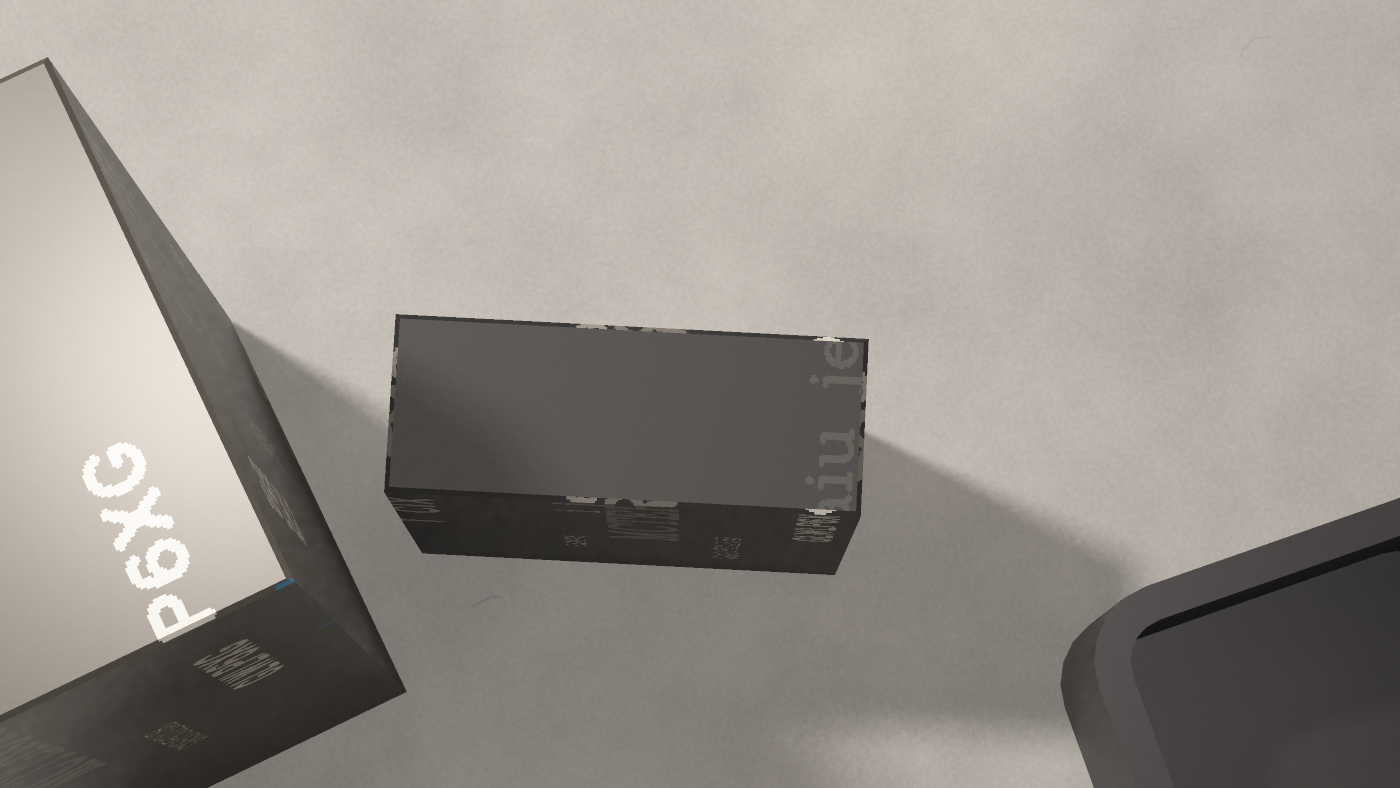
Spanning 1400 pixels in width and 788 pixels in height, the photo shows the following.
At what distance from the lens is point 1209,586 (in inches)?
24.48

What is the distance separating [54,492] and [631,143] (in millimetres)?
235

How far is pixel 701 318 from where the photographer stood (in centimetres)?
68.2

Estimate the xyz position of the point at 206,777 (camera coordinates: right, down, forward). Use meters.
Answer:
(-0.086, 0.067, 0.650)

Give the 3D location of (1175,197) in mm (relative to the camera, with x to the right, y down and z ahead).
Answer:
(88, -36, 686)

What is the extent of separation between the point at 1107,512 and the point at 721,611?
73 mm

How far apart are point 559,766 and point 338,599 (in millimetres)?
109

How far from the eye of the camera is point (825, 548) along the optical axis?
2.072ft

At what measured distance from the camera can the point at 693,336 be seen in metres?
0.59

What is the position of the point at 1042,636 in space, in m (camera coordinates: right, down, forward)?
(0.062, 0.044, 0.674)

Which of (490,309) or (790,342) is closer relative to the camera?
(790,342)

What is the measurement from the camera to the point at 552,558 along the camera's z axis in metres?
0.67

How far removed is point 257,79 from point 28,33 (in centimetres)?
4.3

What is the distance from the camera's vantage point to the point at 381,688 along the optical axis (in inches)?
25.38

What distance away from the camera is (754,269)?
2.243ft

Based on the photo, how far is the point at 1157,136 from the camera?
68.8 centimetres

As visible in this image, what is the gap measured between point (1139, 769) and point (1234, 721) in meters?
0.06

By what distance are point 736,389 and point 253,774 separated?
0.453ft

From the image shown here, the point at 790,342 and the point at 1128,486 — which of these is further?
the point at 1128,486

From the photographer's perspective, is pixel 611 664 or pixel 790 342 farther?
pixel 611 664

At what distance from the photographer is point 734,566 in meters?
0.67
